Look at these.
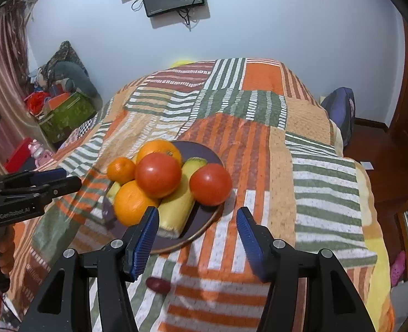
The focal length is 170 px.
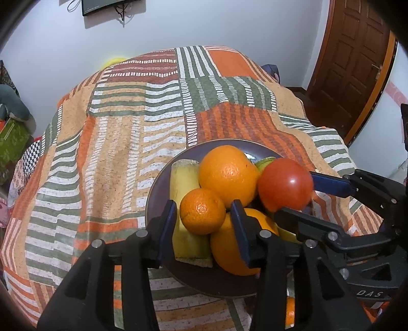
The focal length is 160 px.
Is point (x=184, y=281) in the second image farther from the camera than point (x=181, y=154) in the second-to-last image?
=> No
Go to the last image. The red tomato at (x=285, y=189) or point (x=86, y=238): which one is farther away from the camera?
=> Point (x=86, y=238)
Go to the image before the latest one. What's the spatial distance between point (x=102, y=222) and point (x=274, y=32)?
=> 131.2 centimeters
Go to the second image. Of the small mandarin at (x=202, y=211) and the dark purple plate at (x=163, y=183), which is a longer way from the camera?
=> The dark purple plate
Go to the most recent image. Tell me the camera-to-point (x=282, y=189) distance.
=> 10.6 centimeters
